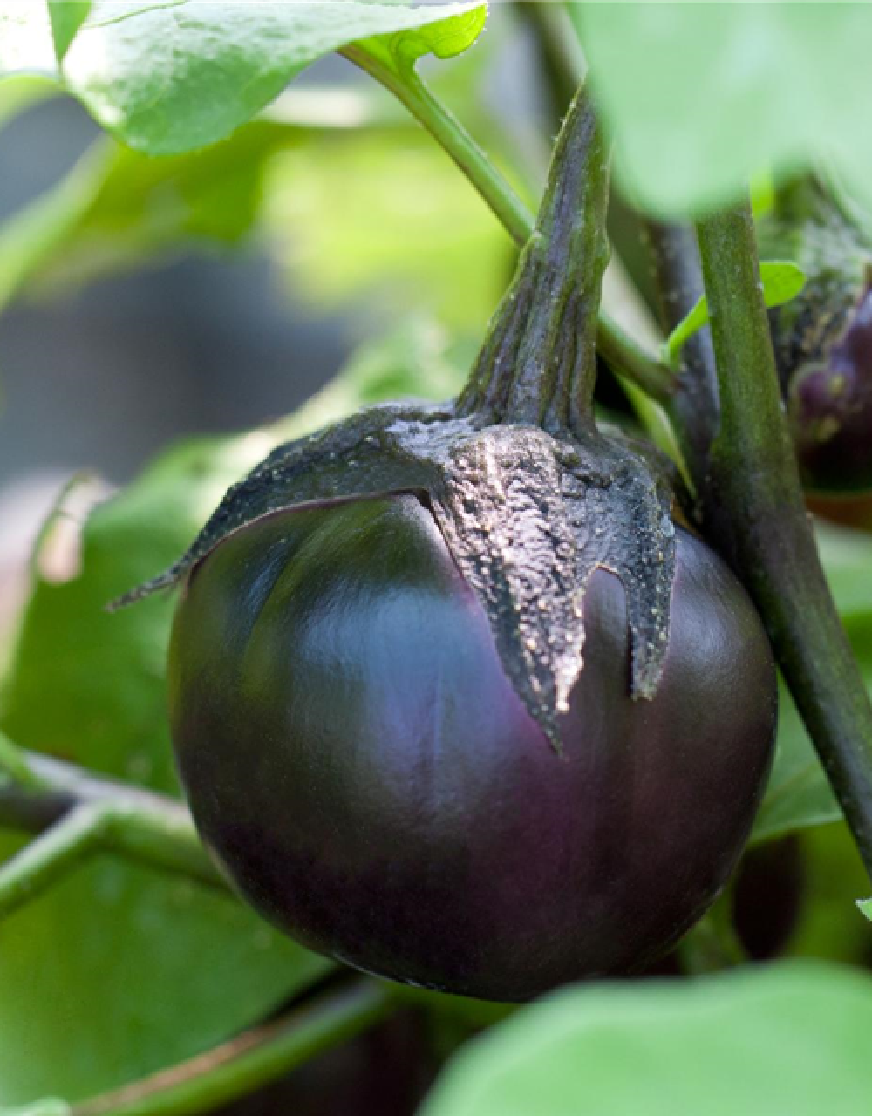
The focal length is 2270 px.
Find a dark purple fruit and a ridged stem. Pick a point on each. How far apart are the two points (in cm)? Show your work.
Dark purple fruit: pixel (452, 757), depth ≈ 33.6 cm
Ridged stem: pixel (553, 299), depth ≈ 37.5 cm
Gap in the image plane ≈ 7.4 cm
Depth gap = 37.5 - 33.6 = 3.9 cm
Straight-line distance = sqrt(gap in the image plane^2 + depth gap^2) = sqrt(7.4^2 + 3.9^2) = 8.4 cm
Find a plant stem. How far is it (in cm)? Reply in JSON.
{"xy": [503, 203], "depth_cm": 39.1}
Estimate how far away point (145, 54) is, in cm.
34.2
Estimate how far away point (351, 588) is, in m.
0.347
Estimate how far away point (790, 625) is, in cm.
38.0
